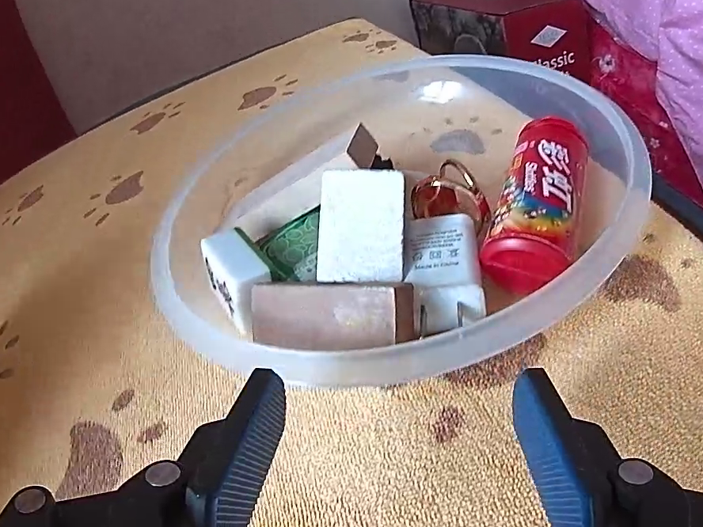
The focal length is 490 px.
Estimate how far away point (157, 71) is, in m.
1.377
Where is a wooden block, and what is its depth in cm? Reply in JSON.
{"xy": [309, 316], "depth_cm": 15.7}
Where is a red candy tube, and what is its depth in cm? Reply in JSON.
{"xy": [528, 245], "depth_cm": 16.3}
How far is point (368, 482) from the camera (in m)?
0.140
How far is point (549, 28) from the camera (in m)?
1.128
